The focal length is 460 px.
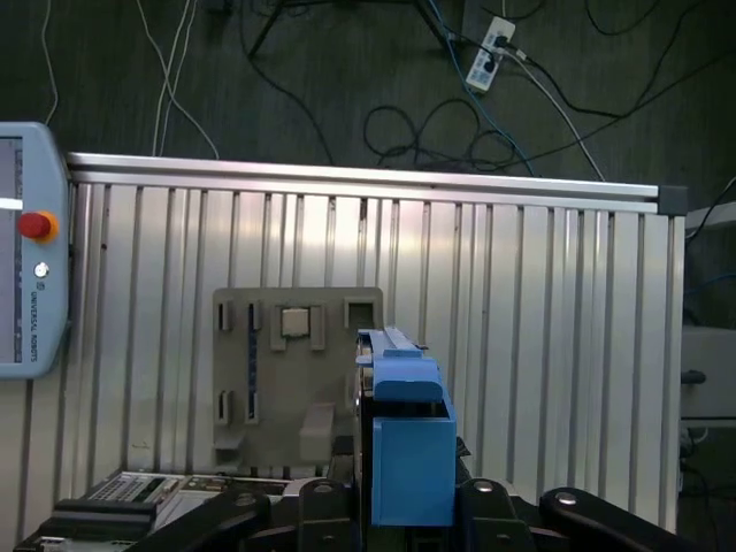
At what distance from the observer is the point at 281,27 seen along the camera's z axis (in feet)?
4.667

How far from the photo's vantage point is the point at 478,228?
0.581 meters

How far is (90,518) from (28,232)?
0.310 meters

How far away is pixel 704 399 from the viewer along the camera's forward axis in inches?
40.88

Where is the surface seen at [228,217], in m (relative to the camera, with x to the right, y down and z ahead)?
(-0.171, -0.079, 0.570)

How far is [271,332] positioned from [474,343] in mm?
251

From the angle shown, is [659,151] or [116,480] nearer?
[116,480]

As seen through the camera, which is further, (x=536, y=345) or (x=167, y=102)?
(x=167, y=102)

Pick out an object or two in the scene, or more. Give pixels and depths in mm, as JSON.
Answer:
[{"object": "slatted table", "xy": [552, 346], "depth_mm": 578}]

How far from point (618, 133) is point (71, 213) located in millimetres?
1538

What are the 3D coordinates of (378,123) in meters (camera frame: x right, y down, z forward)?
(0.043, -0.494, 1.427)

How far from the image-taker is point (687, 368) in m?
1.038

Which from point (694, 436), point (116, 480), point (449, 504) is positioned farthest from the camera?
point (694, 436)

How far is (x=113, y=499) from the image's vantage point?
0.468m

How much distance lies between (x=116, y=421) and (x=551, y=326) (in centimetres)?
55.5

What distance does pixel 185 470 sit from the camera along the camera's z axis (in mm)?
556

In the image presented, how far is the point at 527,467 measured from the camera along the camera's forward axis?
57.2 centimetres

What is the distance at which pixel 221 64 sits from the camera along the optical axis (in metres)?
1.416
